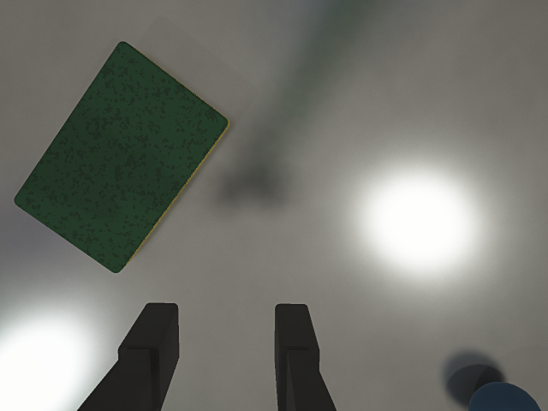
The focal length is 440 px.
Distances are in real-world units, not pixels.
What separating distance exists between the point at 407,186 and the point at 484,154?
0.051 m

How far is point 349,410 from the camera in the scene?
305 mm

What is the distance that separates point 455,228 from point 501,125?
70 mm

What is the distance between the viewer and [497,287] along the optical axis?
293 mm

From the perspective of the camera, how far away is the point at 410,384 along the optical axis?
303 mm

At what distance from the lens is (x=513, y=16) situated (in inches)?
10.44

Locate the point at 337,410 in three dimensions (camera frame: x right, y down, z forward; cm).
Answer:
(4.4, 14.3, 30.5)

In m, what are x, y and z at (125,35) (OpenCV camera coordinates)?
(-0.089, -0.102, 0.260)

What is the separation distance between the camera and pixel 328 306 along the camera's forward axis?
0.292 meters

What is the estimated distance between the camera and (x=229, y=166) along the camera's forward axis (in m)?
0.275

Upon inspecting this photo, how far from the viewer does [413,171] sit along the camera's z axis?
27.9cm

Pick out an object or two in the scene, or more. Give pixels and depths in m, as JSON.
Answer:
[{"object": "sponge", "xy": [122, 158], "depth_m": 0.246}]

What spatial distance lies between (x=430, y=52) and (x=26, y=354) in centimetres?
32.7

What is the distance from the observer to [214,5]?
259 mm

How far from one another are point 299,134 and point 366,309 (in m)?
0.124

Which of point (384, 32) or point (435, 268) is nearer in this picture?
point (384, 32)

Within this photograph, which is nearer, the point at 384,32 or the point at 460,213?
the point at 384,32
